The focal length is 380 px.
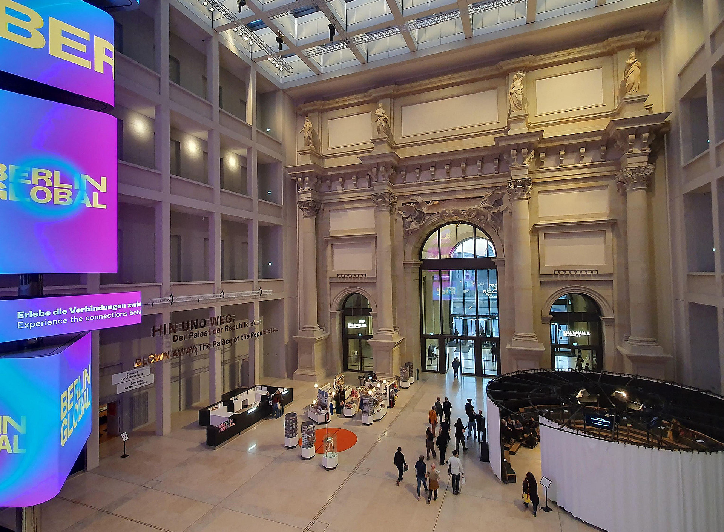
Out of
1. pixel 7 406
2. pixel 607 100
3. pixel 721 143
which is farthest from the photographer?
pixel 607 100

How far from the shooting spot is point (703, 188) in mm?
12898

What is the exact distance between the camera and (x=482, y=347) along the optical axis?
19.6m

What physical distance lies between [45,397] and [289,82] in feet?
62.5

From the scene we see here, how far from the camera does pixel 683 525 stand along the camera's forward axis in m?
7.31

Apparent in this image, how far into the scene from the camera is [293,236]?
2178 cm

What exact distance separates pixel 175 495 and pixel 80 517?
2.03 meters

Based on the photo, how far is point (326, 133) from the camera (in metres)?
21.9

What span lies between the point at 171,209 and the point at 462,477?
14.1 m

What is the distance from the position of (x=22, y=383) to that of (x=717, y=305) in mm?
17794

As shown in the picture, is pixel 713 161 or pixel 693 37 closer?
pixel 713 161

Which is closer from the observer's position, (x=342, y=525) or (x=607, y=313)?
(x=342, y=525)

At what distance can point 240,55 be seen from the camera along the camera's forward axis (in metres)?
18.1

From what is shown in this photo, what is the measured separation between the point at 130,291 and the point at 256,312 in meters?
6.69

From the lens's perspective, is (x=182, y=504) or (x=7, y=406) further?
(x=182, y=504)

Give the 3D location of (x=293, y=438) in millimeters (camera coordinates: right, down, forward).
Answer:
(-2252, 5670, 12414)

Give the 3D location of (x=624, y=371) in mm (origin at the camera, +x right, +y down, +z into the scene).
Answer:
(11039, 4454, 15859)

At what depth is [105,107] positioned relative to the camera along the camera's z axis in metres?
9.66

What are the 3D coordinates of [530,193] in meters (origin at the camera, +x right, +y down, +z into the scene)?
(7.78, -3.34, 17.41)

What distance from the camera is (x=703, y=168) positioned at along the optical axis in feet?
41.2

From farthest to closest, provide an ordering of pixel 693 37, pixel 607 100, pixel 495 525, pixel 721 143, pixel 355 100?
pixel 355 100, pixel 607 100, pixel 693 37, pixel 721 143, pixel 495 525

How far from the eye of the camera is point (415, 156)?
19094 mm

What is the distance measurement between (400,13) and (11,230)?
15.3 m
